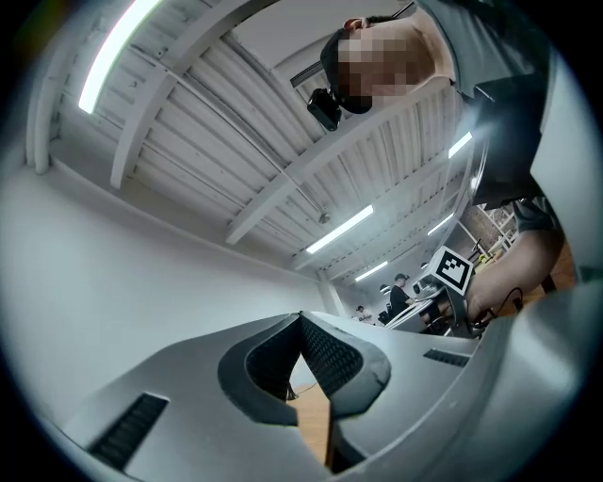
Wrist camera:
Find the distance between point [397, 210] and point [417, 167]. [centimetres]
~108.5 centimetres
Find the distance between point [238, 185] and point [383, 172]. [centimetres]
~219.1 centimetres
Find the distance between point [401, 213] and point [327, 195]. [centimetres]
~227.9 centimetres
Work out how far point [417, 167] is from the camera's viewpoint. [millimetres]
Looks like 2039 millimetres.
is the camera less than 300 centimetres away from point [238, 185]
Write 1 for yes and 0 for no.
1
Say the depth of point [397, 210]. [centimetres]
It's roughly 286.8 centimetres from the lens.
